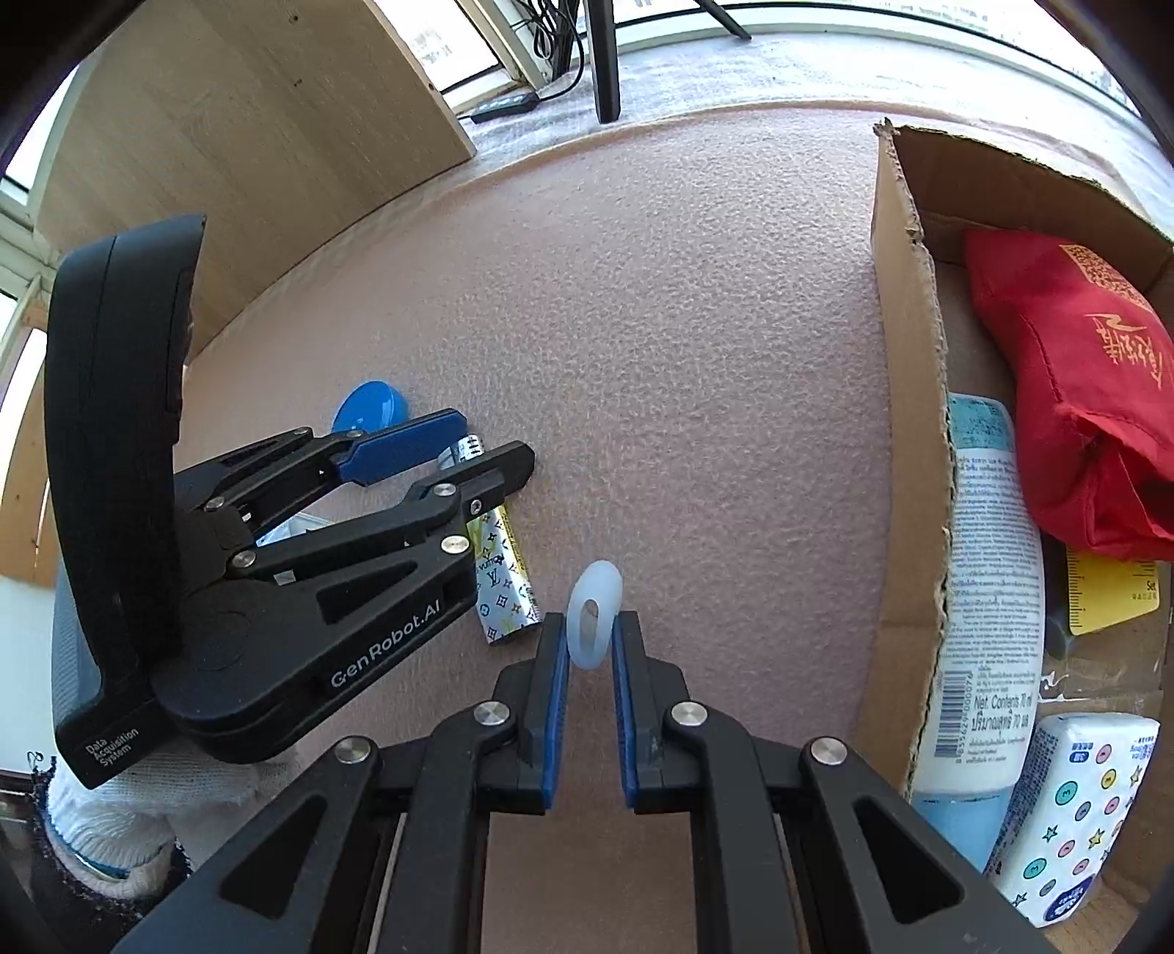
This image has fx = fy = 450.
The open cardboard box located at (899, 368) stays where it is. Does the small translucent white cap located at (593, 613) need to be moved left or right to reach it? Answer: Right.
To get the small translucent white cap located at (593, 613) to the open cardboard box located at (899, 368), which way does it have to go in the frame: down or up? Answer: Up.
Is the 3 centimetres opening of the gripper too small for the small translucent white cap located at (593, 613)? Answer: No.
